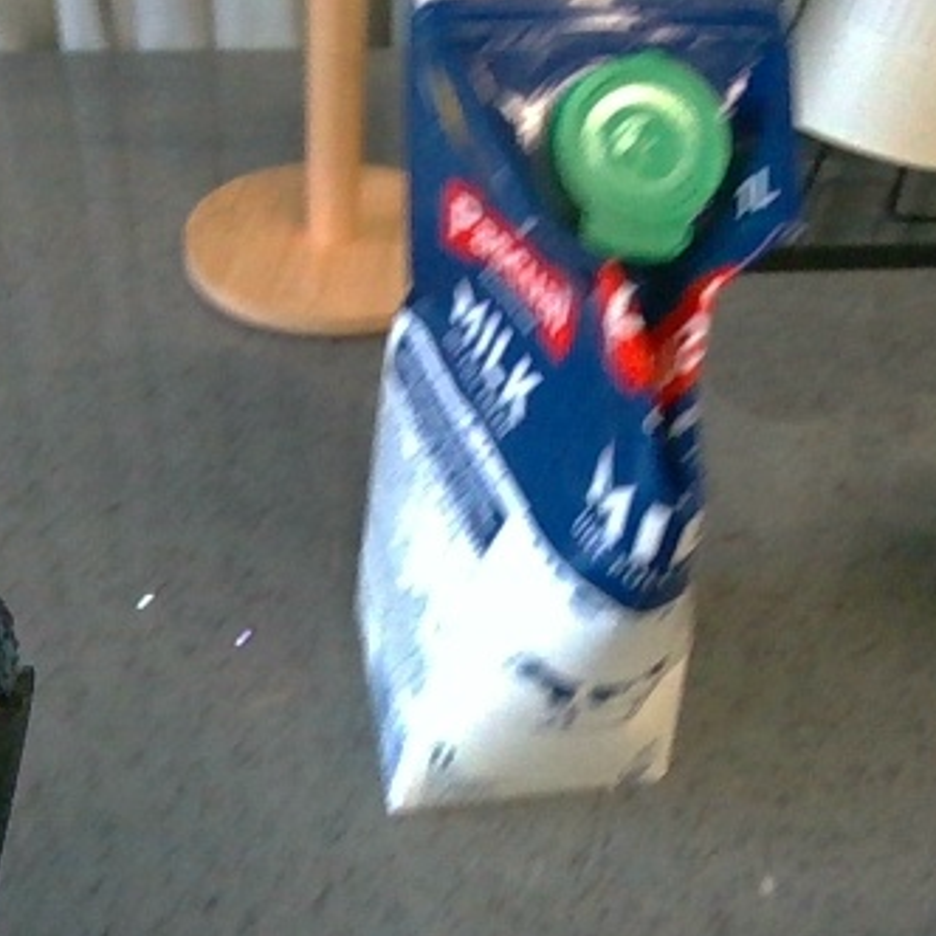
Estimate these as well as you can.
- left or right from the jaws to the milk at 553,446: right
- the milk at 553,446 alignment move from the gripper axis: right 3 centimetres / down 5 centimetres
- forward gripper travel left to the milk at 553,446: 10 centimetres
